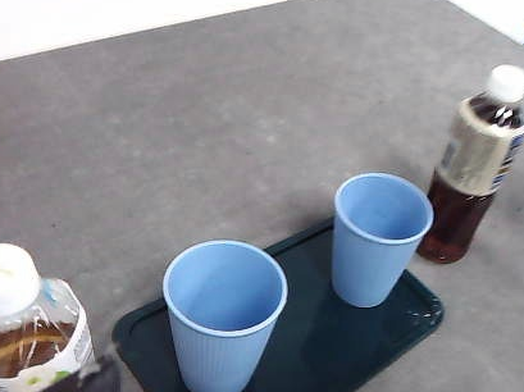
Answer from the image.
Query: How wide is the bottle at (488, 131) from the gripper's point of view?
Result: 57 millimetres.
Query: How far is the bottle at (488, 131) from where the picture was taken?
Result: 472 millimetres.
